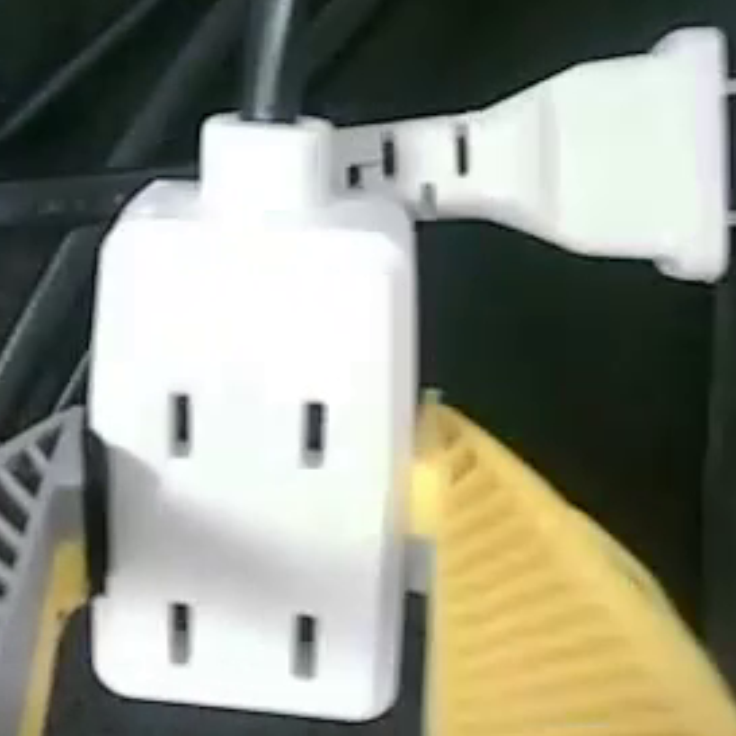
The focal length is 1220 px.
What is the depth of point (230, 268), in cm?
10.9
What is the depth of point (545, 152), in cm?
11.8
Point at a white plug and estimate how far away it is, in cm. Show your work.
Pixel: (254, 381)
Edges: (233, 706), (270, 128)
Apparent size = sqrt((270 - 233)**2 + (706 - 128)**2) = 579 px
Physical size ~ 5.3 cm
Depth = focal length * physical size / apparent size = 1220 * 5.3 / 579 = 11.2 cm
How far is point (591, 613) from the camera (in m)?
0.09
